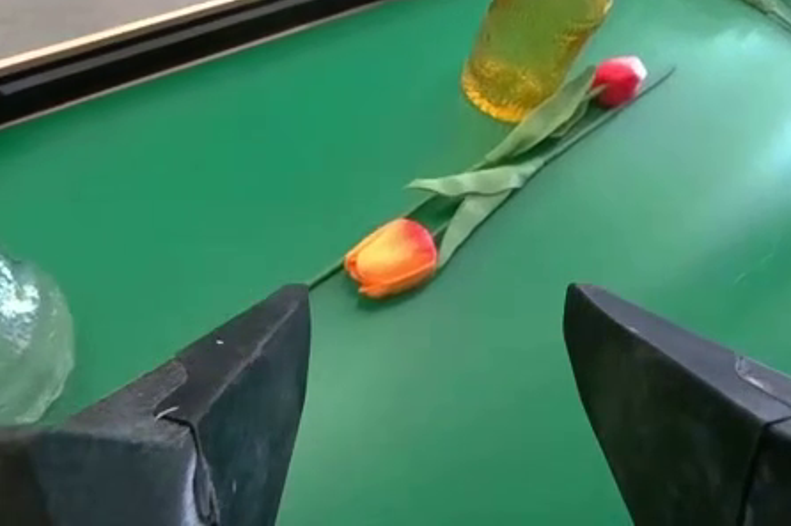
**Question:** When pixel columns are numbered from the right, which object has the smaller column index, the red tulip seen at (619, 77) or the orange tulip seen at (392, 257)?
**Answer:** the red tulip

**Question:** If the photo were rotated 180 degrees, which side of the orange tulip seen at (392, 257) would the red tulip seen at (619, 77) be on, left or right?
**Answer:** left

